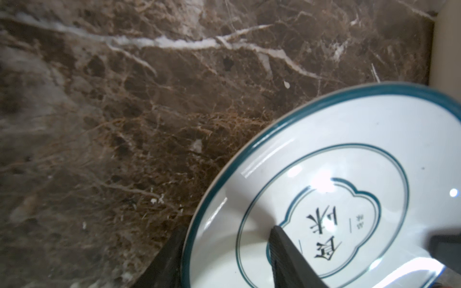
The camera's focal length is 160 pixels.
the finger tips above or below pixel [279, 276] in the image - above
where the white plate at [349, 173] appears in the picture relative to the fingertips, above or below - above
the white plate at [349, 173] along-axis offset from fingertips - 1.2 centimeters
